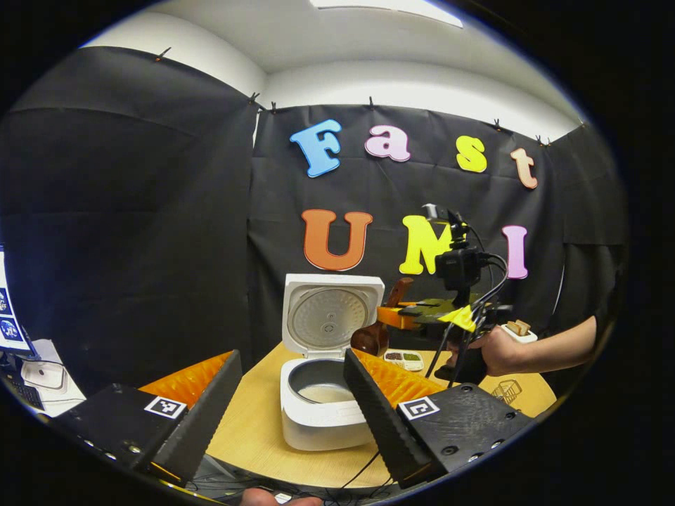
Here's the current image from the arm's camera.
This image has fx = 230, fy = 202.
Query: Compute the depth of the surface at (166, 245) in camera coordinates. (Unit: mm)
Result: 596 mm
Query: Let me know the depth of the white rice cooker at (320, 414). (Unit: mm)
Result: 254 mm
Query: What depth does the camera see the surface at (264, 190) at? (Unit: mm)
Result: 965 mm
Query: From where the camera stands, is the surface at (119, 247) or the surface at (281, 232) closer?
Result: The surface at (119, 247)
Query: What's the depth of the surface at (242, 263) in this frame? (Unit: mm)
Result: 953 mm
